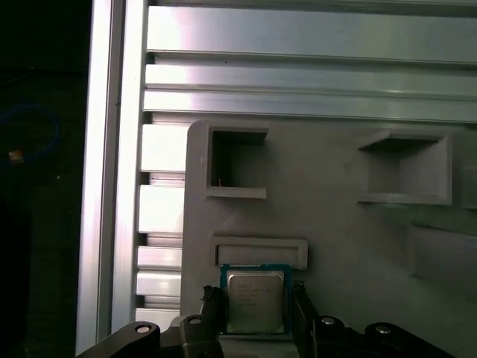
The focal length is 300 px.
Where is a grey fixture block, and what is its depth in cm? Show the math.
Position in the image: (410, 162)
Edges: (367, 166), (450, 167)
Size in pixels = sqrt((450 - 367)^2 + (167 - 166)^2) = 83 px
Actual size: about 4.7 cm
Depth = focal length * actual size / size in pixels = 300 * 4.7 / 83 = 17.0 cm
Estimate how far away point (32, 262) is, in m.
1.036
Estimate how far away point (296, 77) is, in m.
0.196
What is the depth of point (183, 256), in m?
0.184
